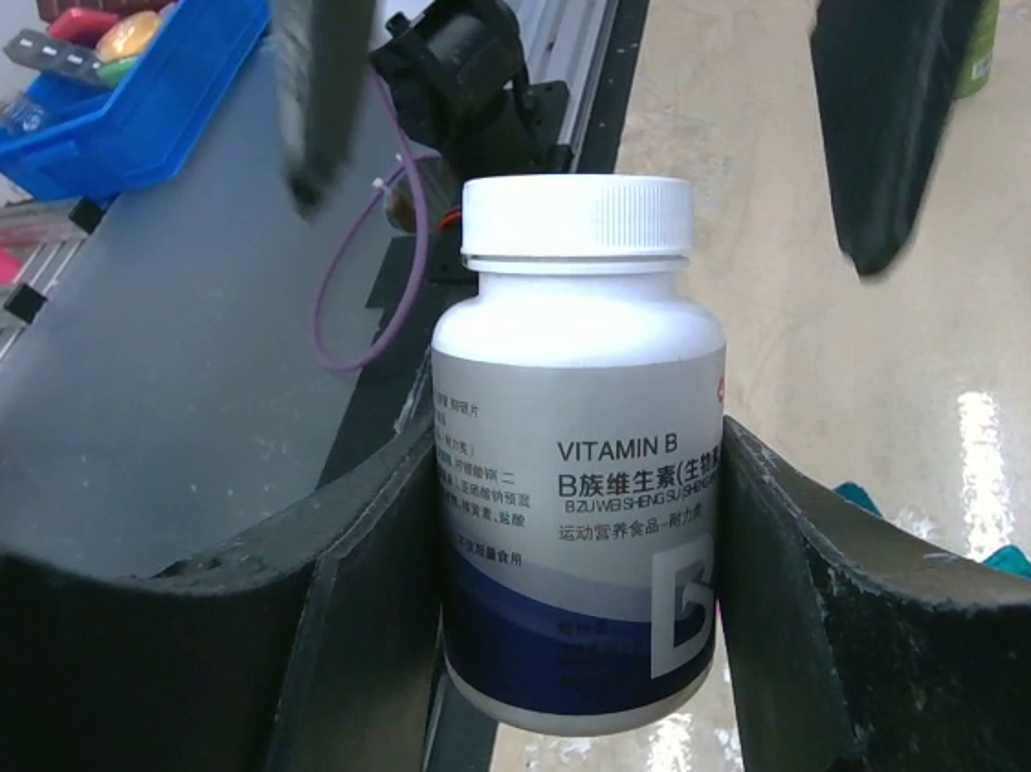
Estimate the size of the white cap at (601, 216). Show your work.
True size ~ 3.5 cm
Opposite edges: (463, 216), (692, 216)
Apparent size = 692 - 463 = 229 px
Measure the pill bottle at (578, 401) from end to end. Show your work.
True size ~ 8.5 cm
Opposite edges: (578, 176), (578, 734)
Apparent size = 734 - 176 = 558 px
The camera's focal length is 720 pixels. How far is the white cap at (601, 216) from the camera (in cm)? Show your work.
Distance from the camera = focal length * true size / apparent size = 720 * 3.5 / 229 = 11.0 cm
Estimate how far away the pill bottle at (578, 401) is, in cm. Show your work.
Distance from the camera = focal length * true size / apparent size = 720 * 8.5 / 558 = 11.0 cm
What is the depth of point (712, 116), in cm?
51.7
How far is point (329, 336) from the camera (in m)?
0.511
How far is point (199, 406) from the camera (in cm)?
51.5
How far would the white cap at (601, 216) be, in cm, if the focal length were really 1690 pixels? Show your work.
Distance from the camera = focal length * true size / apparent size = 1690 * 3.5 / 229 = 25.8 cm
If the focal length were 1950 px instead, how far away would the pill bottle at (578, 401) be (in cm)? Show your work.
Distance from the camera = focal length * true size / apparent size = 1950 * 8.5 / 558 = 29.7 cm
